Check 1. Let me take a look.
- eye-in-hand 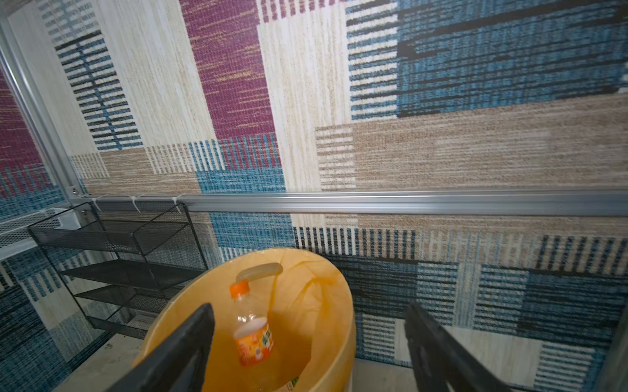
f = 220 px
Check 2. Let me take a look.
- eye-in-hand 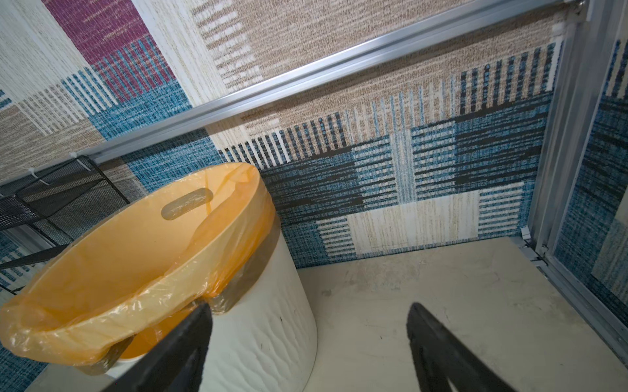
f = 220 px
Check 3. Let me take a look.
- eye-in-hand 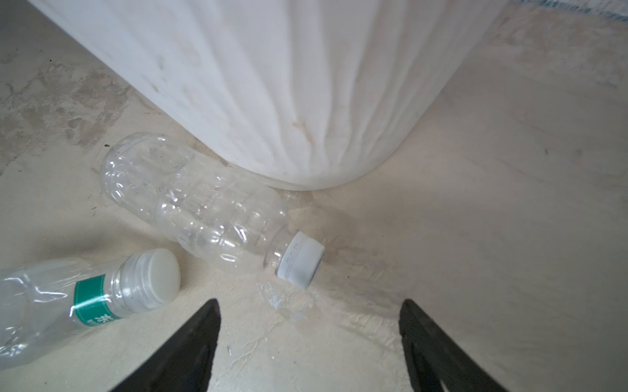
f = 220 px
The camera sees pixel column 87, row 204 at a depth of 209 millimetres.
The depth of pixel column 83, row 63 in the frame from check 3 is 262 millimetres.
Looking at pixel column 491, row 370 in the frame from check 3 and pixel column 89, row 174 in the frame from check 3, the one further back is pixel column 89, row 174 in the frame from check 3.
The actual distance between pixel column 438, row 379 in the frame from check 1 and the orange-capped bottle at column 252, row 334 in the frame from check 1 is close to 367 millimetres.
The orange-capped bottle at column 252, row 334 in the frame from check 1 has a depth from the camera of 374 millimetres.
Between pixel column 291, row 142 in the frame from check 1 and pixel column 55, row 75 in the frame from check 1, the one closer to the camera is pixel column 291, row 142 in the frame from check 1.
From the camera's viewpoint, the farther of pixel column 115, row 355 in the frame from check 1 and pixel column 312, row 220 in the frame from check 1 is pixel column 115, row 355 in the frame from check 1.
